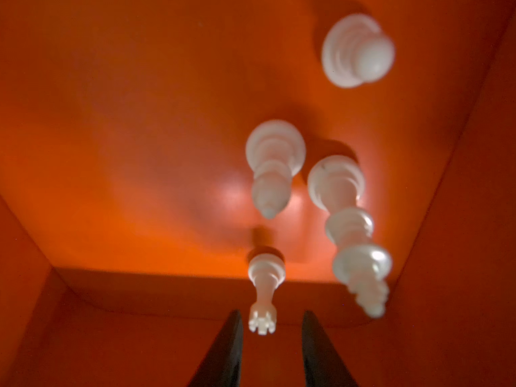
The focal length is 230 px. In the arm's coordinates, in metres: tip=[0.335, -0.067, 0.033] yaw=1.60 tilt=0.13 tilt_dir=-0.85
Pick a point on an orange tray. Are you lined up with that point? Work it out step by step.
Orange tray: pixel (92, 123)
Where the gripper would land: (273, 275)
Offset right in the image ≈ -0.065 m
Offset up in the image ≈ 0.069 m
Image right, in the arm's axes = (cos(yaw), sin(yaw)) = (cos(1.60), sin(1.60)) = (-0.029, 1.000)
Image up, in the arm's axes = (-sin(yaw), cos(yaw)) = (-1.000, -0.029)
Move = offset right · image right + offset up · image up = -0.065 · (-0.029, 1.000) + 0.069 · (-1.000, -0.029) = (-0.067, -0.067) m
Target = tip + move = (0.335, -0.067) + (-0.067, -0.067) = (0.268, -0.134) m
Length of the move = √((-0.067)² + (-0.067)²) = 0.095 m
Lined up (within 0.02 m)? 0.095 ≥ 0.02, so no
